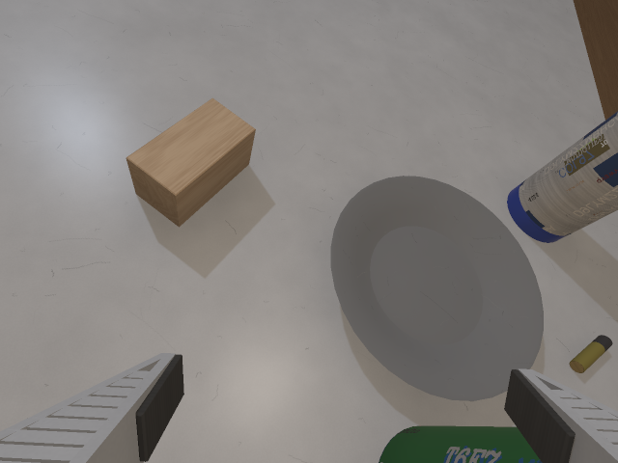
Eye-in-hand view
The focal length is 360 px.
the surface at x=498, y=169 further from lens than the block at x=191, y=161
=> Yes.
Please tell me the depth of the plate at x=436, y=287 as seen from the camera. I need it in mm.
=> 276
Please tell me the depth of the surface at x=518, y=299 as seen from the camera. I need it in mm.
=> 276
